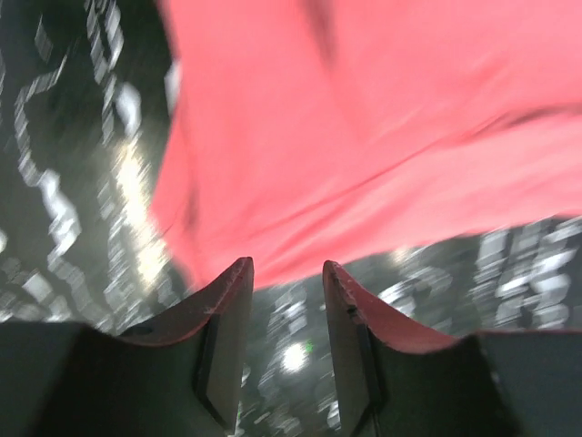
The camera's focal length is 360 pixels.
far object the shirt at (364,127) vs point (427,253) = Point (427,253)
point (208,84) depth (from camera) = 8.5 in
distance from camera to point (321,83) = 9.0 in
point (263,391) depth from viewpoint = 12.6 in
